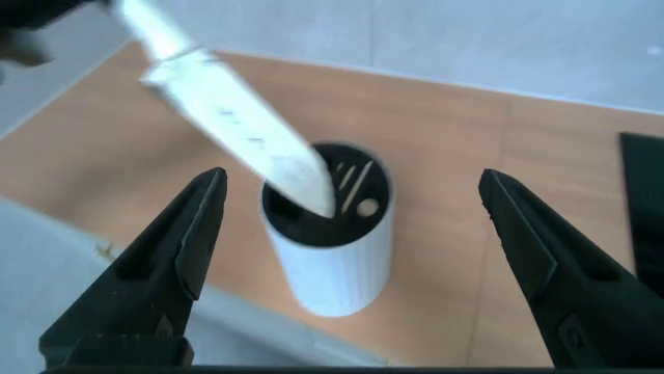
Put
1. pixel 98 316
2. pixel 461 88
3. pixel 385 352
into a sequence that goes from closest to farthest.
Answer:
pixel 98 316 < pixel 385 352 < pixel 461 88

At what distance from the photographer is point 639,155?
603 millimetres

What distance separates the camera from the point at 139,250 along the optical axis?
9.0 centimetres

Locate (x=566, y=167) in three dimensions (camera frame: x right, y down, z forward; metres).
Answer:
(0.443, -0.035, 0.623)

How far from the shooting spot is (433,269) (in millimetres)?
522

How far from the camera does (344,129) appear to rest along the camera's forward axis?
0.762 meters

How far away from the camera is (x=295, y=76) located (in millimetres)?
879

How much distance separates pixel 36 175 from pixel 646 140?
1.284 m

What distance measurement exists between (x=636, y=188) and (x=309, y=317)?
0.591 m

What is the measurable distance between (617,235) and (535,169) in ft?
0.537

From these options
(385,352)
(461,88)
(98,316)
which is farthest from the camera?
(461,88)

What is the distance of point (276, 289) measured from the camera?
52.8 cm

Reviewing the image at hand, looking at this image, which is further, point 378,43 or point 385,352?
point 378,43

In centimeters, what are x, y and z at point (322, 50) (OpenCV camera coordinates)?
(-1.8, -33.9, 84.0)

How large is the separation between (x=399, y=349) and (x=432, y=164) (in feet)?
1.141

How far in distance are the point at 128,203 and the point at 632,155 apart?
0.971 m

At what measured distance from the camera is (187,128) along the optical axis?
0.832 meters

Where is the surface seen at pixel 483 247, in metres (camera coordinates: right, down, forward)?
(0.246, 0.097, 0.537)

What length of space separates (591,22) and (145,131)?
961 mm

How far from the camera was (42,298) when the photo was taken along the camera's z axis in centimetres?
101.9

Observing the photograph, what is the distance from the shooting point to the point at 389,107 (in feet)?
2.538

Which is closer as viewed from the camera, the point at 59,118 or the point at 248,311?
the point at 248,311

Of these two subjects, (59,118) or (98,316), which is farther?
(59,118)
